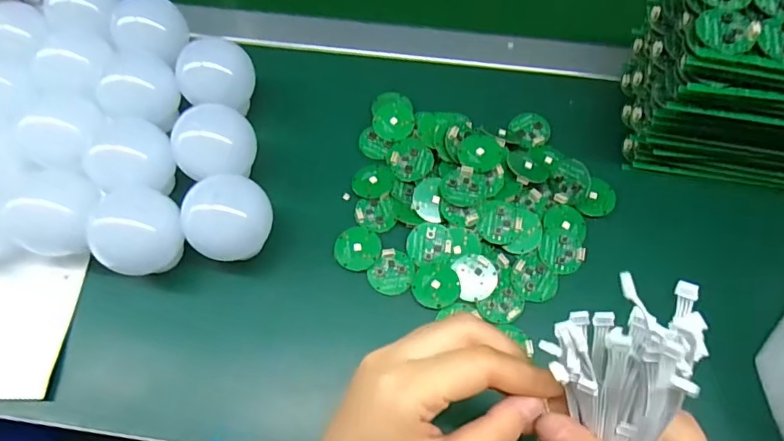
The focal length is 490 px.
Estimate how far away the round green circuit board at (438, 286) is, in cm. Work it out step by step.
Edges: (411, 285), (460, 285)
Real size: about 3.6 cm
Apparent size = 460 - 411 = 49 px
Distance from the camera = focal length * real size / apparent size = 490 * 3.6 / 49 = 36.0 cm
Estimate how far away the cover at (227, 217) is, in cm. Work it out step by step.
Edges: (180, 217), (273, 217)
Real size: about 6.7 cm
Apparent size = 273 - 180 = 93 px
Distance from the camera = focal length * real size / apparent size = 490 * 6.7 / 93 = 35.3 cm
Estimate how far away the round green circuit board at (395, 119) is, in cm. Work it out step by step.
Edges: (396, 100), (396, 141)
Real size: about 3.6 cm
Apparent size = 141 - 100 = 41 px
Distance from the camera = focal length * real size / apparent size = 490 * 3.6 / 41 = 43.0 cm
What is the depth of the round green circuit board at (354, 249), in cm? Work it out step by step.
Edges: (333, 249), (382, 249)
Real size: about 3.8 cm
Apparent size = 382 - 333 = 49 px
Distance from the camera = focal length * real size / apparent size = 490 * 3.8 / 49 = 38.0 cm
